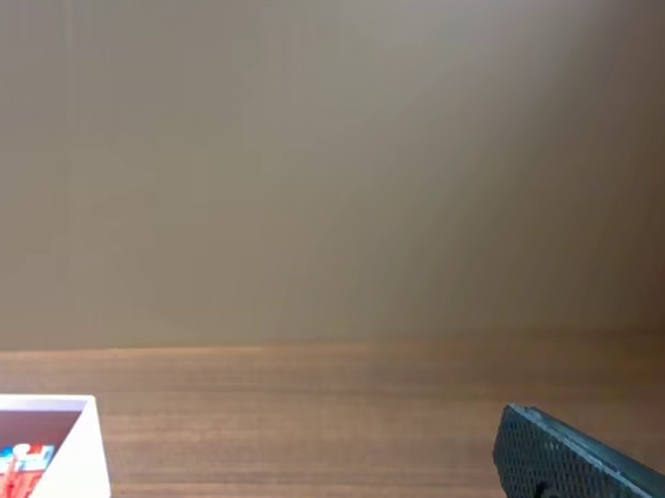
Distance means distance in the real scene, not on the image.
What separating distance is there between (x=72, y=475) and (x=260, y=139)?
1.202 ft

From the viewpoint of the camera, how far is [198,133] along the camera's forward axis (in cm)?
55.3

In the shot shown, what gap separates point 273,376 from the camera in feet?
1.879

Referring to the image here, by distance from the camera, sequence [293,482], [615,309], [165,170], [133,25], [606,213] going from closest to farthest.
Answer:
[293,482] → [133,25] → [165,170] → [606,213] → [615,309]

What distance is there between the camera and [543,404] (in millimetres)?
538

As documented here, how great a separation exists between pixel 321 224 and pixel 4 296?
386 mm

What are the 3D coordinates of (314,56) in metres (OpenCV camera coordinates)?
(-0.020, -0.199, 0.544)

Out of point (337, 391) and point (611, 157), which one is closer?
point (337, 391)

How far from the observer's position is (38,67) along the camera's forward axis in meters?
0.508

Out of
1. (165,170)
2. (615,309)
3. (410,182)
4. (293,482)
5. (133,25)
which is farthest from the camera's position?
(615,309)

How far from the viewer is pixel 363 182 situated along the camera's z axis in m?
0.595

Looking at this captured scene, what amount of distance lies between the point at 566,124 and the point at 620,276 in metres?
0.200

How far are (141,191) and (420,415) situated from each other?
1.209ft

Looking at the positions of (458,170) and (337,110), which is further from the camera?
(458,170)

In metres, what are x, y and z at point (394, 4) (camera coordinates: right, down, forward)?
(0.061, -0.247, 0.538)

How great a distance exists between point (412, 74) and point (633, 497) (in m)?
0.538

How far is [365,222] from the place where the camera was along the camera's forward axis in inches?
24.07

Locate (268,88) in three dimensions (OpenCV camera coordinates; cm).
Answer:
(-6.8, -16.8, 54.8)

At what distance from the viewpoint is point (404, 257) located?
2.073 feet

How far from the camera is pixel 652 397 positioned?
1.817 feet

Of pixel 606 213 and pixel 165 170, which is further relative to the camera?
pixel 606 213

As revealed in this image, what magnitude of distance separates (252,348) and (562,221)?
0.386 metres

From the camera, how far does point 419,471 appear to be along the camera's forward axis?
1.454 feet
